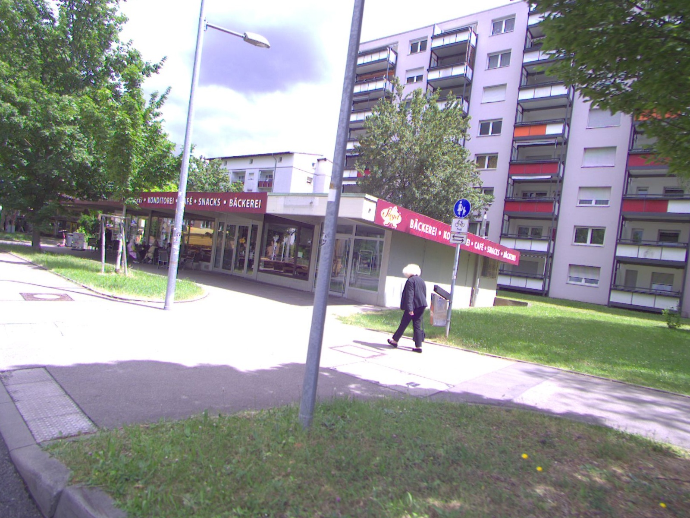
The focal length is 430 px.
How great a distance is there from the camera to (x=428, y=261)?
17.4 meters

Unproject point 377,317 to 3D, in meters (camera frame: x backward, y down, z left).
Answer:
(-11.68, 1.56, -0.89)

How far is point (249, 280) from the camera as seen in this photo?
19.6 m

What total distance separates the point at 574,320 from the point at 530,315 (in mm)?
1764

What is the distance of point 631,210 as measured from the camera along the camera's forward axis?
25.9 meters

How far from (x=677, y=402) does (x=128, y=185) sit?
50.0 feet

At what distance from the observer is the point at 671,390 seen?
6.49 m

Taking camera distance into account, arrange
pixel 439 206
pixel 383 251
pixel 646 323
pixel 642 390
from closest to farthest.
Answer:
pixel 642 390 < pixel 383 251 < pixel 646 323 < pixel 439 206

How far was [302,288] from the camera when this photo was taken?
18.0 meters

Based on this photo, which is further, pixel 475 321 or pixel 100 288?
pixel 475 321

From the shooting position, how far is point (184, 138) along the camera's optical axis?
8.88 metres

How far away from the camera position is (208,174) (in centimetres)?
5805

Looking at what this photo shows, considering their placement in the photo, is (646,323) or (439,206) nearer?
(646,323)

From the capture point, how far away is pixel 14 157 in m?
19.5

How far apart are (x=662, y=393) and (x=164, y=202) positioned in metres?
19.8

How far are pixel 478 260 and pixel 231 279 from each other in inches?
470

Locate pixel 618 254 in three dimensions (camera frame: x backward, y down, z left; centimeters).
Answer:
(-2616, -27, -1733)

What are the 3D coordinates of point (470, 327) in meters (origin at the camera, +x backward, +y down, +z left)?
(-11.36, 1.80, -3.42)

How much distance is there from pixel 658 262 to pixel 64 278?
29.5 m

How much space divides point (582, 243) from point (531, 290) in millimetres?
4892

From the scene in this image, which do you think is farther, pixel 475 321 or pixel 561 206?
pixel 561 206

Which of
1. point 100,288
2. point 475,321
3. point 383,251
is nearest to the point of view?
point 100,288

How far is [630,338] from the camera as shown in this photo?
1228cm
